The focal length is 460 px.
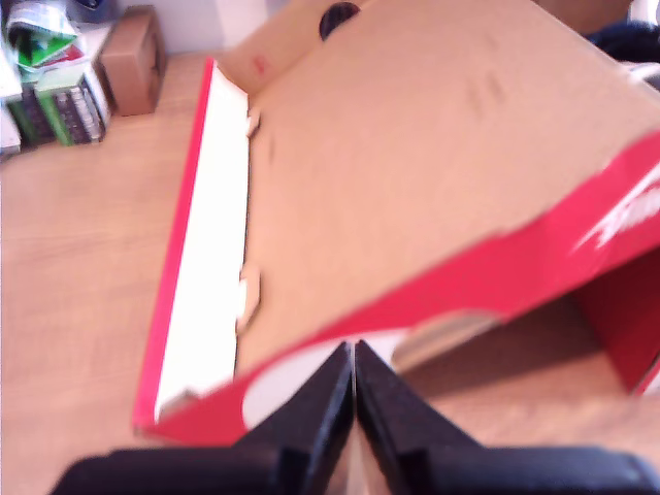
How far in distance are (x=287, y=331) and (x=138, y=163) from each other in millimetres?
236

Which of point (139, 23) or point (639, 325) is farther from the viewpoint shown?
point (139, 23)

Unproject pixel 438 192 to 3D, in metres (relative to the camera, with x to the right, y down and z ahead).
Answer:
(0.042, -0.028, 0.203)

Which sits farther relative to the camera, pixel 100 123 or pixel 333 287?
pixel 100 123

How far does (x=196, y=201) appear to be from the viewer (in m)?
0.265

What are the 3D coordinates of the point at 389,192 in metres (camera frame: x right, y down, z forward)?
(0.023, -0.031, 0.224)

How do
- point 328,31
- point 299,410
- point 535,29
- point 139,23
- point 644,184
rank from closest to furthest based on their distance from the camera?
point 299,410 < point 644,184 < point 535,29 < point 328,31 < point 139,23

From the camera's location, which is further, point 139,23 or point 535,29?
point 139,23

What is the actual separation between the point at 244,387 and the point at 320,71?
0.270 metres

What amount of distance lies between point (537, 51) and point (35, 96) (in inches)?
14.37

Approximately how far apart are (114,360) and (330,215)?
132mm

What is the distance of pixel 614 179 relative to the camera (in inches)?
4.59

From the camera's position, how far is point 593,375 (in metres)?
0.217

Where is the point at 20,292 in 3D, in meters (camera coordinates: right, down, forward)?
(-0.189, 0.021, 0.275)

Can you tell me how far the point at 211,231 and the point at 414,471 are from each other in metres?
0.219

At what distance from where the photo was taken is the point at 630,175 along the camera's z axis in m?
0.117

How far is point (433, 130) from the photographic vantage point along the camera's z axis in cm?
22.9

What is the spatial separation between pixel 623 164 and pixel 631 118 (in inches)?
2.64

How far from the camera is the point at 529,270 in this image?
0.435 feet

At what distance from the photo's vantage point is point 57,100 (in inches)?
14.52

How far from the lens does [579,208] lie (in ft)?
0.396

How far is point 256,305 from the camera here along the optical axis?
0.782 ft

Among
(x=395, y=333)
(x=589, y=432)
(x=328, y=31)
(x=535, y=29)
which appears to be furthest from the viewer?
(x=328, y=31)
